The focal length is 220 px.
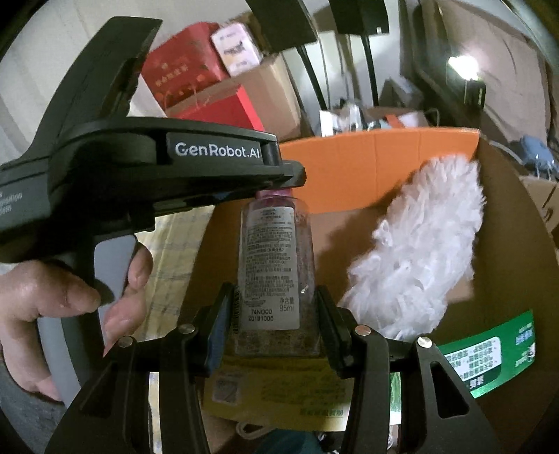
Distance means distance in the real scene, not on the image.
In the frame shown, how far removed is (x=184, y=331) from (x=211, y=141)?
7.0cm

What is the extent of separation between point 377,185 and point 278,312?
0.158 metres

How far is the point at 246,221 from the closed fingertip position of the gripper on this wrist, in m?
0.047

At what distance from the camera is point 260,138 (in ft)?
0.265

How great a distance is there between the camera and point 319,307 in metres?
0.102

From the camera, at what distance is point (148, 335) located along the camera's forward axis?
0.225m

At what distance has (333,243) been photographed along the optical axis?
210 millimetres

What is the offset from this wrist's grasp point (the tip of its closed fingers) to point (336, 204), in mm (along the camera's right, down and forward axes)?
(65, -66, 91)

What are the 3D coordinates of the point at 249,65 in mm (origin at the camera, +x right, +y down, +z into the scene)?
(-70, -479, 479)

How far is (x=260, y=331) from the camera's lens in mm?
95

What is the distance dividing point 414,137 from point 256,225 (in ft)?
0.489

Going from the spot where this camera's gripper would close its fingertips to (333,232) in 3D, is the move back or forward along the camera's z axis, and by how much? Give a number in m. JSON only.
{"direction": "forward", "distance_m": 0.088}

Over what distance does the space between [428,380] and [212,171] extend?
99 mm

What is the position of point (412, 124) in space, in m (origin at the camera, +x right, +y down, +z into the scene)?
(0.404, -0.314, 0.477)

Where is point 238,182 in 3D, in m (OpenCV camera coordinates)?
(-0.014, -0.019, 0.081)

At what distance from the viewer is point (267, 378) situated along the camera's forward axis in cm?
9.8

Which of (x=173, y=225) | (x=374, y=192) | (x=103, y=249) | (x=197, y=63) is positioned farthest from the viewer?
(x=197, y=63)

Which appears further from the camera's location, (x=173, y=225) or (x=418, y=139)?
(x=173, y=225)

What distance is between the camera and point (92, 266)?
0.211 feet

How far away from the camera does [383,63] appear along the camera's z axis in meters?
0.610

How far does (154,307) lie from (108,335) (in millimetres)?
208

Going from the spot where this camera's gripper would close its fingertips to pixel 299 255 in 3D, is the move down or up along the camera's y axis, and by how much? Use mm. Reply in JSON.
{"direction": "up", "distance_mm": 24}

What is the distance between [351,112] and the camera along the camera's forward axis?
1.652 feet

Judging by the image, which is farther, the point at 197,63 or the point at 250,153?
the point at 197,63

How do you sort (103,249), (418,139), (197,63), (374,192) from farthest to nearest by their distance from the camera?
(197,63) → (374,192) → (418,139) → (103,249)

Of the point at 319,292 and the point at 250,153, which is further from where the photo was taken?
the point at 319,292

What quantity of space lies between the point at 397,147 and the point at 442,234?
0.086 m
